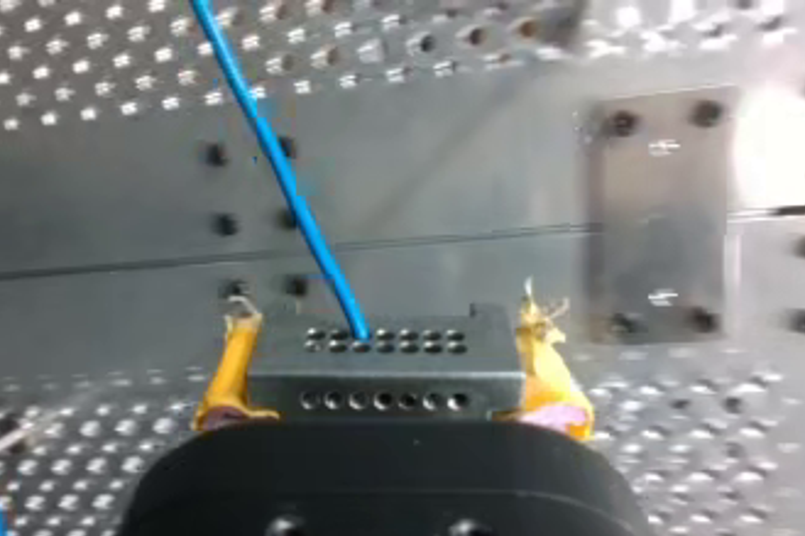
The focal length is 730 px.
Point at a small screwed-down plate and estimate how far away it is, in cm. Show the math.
Pixel: (659, 157)
Edges: (658, 340), (663, 93)
Span in the image = √((663 − 658)² + (340 − 93)²) = 247 px
Real span ≈ 10.0 cm
Distance = focal length × real span / span in the image = 730 × 10.0 / 247 = 29.6 cm
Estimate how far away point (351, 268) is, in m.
0.326
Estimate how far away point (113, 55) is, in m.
0.324
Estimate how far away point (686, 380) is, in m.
0.311
